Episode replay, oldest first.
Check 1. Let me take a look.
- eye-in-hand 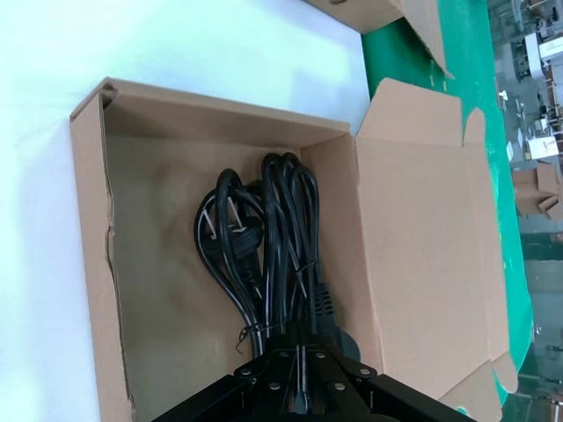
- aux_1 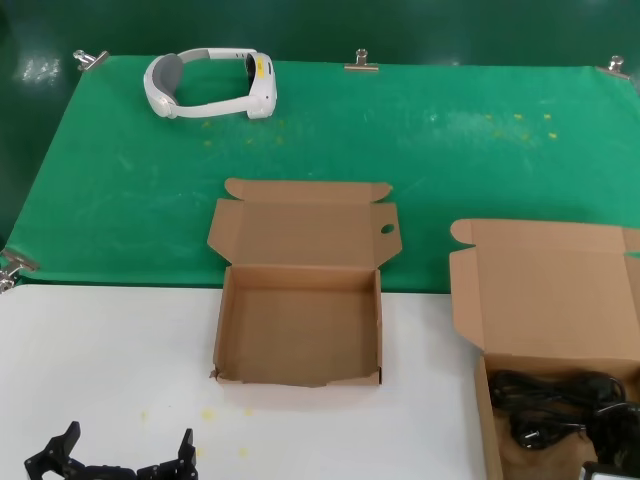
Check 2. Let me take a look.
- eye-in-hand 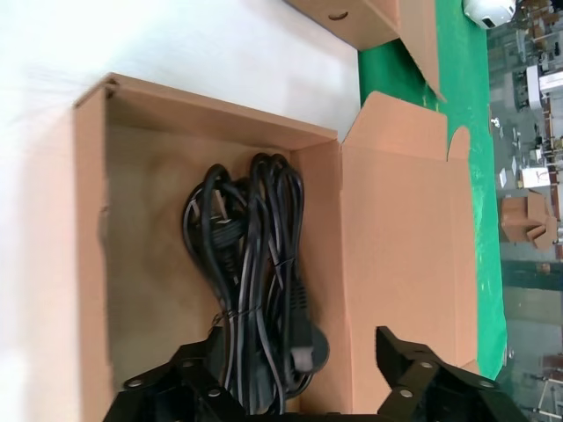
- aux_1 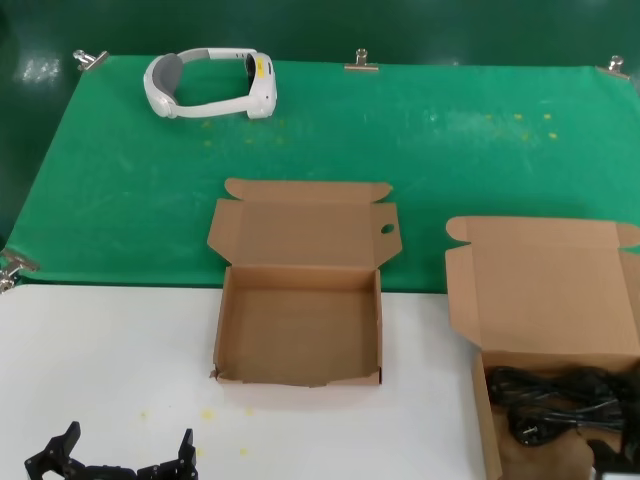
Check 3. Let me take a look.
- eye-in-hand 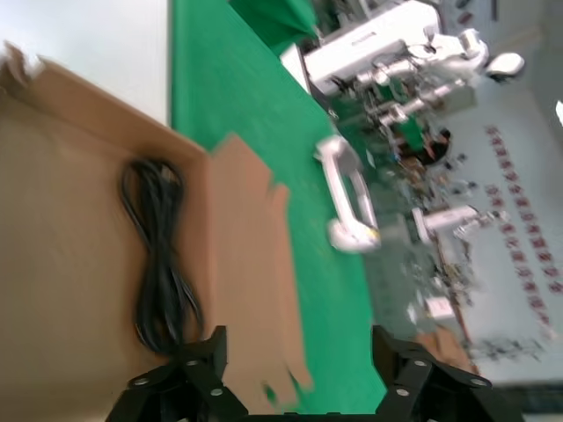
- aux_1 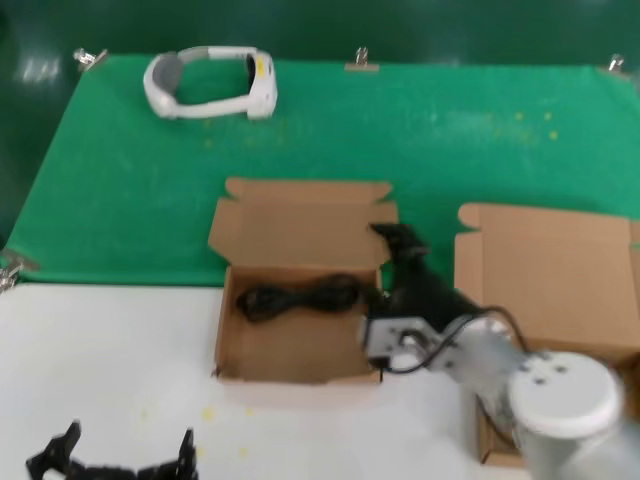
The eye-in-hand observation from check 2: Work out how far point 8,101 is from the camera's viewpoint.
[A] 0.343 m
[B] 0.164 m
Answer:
B
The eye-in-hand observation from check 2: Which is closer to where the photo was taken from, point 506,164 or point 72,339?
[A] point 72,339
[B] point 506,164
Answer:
A
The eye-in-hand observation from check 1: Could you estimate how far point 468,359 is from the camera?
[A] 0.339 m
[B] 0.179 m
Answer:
A
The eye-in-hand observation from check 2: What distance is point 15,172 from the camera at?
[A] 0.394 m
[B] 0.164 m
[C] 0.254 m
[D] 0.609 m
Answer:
B
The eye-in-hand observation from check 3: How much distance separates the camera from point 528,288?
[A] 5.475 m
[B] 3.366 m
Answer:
A
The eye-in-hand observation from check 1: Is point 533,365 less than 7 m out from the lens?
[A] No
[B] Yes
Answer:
B
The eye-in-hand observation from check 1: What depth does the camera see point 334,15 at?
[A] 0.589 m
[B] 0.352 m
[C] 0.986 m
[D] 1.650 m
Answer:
B
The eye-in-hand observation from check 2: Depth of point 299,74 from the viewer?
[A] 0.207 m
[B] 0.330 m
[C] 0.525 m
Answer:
B
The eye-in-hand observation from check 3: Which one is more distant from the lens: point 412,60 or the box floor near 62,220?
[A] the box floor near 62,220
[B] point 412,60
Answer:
B
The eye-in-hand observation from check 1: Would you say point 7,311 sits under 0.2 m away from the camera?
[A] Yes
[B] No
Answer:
A
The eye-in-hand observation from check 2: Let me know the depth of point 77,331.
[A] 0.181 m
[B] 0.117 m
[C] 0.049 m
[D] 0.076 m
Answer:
A
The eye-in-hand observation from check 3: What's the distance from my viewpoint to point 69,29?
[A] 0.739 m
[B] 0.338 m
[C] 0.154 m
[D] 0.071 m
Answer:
B
